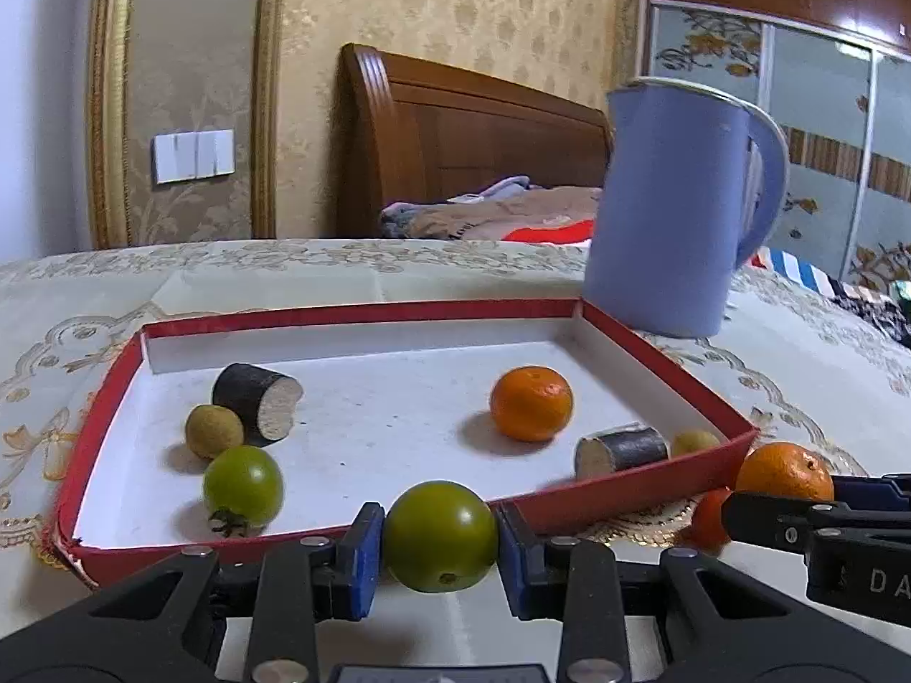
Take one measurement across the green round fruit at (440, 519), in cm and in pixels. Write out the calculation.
True size: about 3.1 cm
Opposite edges: (440, 481), (440, 591)
Size in pixels = 591 - 481 = 110 px
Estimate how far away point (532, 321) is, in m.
0.40
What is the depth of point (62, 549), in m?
0.15
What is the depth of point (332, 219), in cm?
128.5
